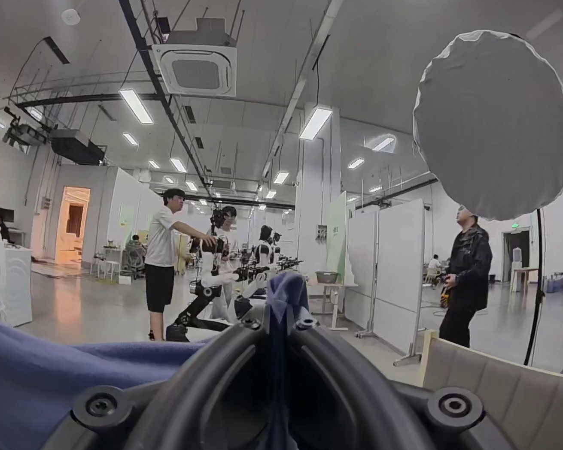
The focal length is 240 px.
Which has the larger depth value, the spot at (348, 172) or the spot at (403, 248)? Answer: the spot at (348, 172)
Give the depth of the spot at (357, 272) relative to the camera. Answer: 376 cm
What distance separates the spot at (313, 186) from the spot at (348, 172)? Answer: 304 cm
Given the spot at (366, 151) and the spot at (313, 186), return the one closer to the camera. Answer: the spot at (313, 186)
